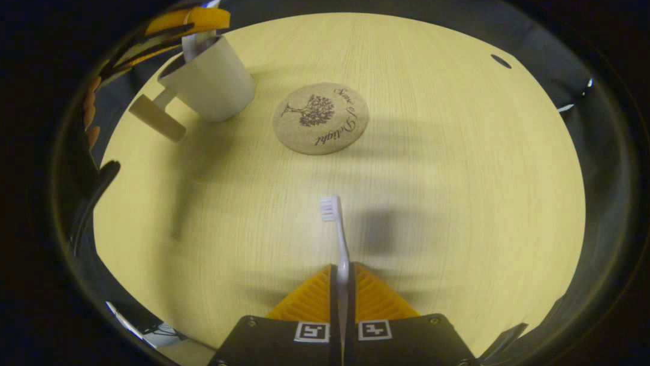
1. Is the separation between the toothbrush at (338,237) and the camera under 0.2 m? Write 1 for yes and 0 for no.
1
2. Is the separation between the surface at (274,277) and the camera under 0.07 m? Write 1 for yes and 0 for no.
0
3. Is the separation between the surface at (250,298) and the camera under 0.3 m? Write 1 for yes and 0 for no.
1
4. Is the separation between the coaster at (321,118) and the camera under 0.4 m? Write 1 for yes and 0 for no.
1
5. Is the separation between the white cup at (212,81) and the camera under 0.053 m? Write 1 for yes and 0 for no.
0
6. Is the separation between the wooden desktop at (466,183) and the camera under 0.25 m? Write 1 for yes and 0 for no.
1
